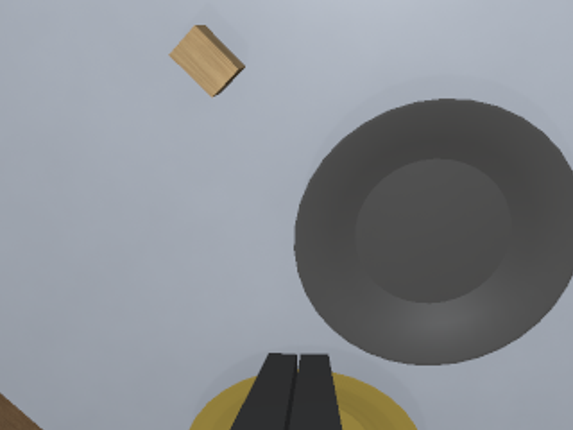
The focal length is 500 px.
How much lateral travel brings the tool tip in line with the block in centimetres? Roughly is fine. Answer in a sentence. Taken left-right from the claw, the block is located 7cm to the left.
how far is the hand from the plate at column 439, row 232 at the finger tips
Use centimetres. Roughly is fine. Answer in a sentence. The plate at column 439, row 232 lies roughly 26cm from the fingertips.
Depth reading at the block in centimetres? Roughly is fine. Answer in a sentence. In this image, the depth of the block is roughly 29cm.
